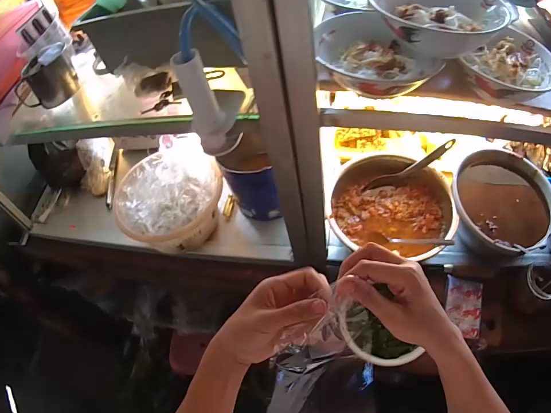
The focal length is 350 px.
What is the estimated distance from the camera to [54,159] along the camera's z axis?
0.779 m

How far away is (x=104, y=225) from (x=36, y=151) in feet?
0.956

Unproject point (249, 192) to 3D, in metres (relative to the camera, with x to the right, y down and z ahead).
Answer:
(-0.050, -0.026, 0.673)

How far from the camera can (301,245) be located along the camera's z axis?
0.591 m

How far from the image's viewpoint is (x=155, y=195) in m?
0.669

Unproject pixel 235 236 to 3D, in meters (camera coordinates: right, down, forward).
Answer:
(-0.082, 0.062, 0.727)

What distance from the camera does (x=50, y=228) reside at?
806 mm

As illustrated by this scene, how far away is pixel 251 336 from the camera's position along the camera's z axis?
0.330 m

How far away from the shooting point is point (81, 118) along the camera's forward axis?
862mm

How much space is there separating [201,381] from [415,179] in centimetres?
52.6

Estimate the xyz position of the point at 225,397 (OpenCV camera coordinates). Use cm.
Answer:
(-5.7, 20.9, 34.4)

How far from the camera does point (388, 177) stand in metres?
0.667

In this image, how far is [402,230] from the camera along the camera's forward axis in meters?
0.607

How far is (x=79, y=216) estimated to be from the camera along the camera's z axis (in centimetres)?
80.8

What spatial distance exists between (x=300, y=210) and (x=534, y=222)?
45.5 cm

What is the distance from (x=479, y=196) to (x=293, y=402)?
52.3 centimetres
